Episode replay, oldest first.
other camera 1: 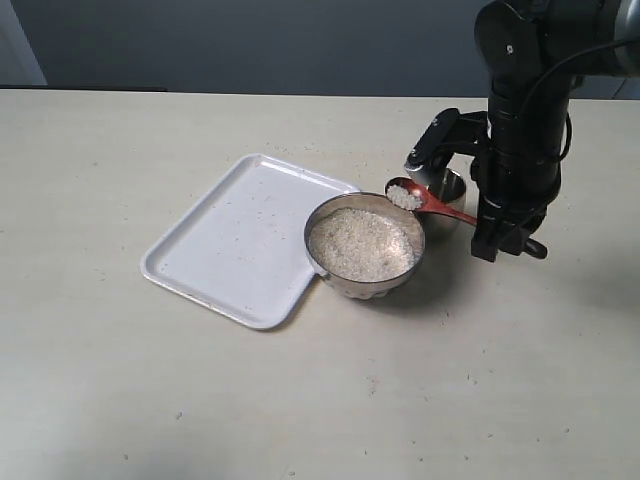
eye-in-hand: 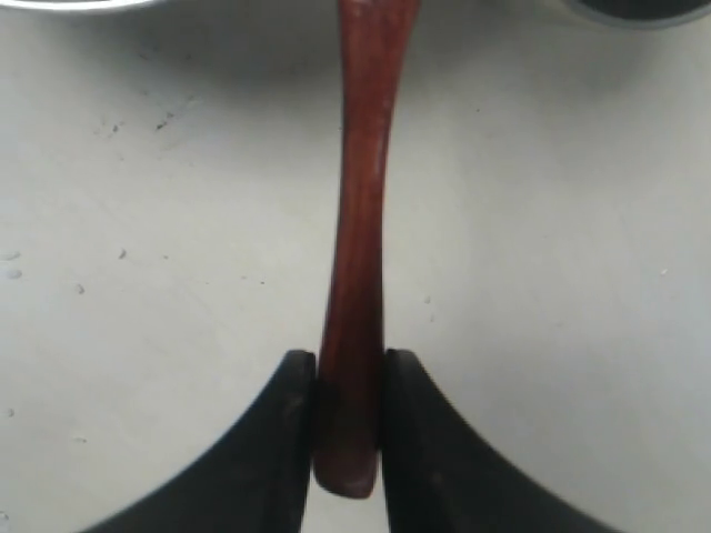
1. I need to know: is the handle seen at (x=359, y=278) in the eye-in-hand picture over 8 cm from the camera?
yep
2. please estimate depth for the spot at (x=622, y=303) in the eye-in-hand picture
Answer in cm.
about 25.8 cm
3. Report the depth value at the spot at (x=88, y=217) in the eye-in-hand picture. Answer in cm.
about 19.3 cm
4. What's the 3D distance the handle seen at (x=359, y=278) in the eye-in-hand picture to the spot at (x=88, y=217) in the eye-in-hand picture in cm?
about 13.3 cm
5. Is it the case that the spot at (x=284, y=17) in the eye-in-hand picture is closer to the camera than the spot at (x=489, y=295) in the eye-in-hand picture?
yep
